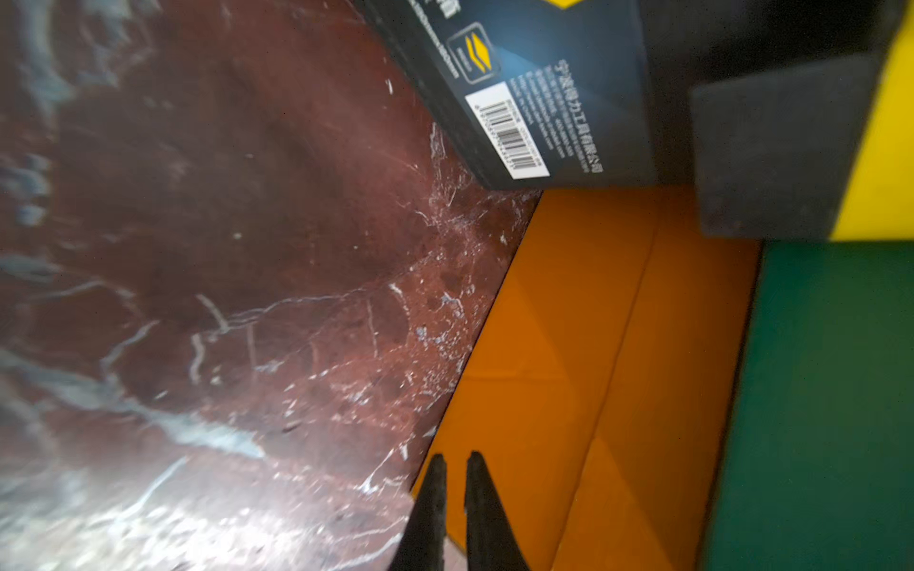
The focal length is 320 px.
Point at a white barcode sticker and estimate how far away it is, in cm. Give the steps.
Location: (493, 105)
Edges: (484, 89), (529, 177)
Apparent size = √((529 − 484)² + (177 − 89)²) = 99 px
Real size ≈ 4.0 cm
Depth = focal length × real size ÷ apparent size = 320 × 4.0 ÷ 99 = 12.9 cm
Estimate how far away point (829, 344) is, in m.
0.082
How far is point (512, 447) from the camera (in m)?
0.150
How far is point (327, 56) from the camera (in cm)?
11.4
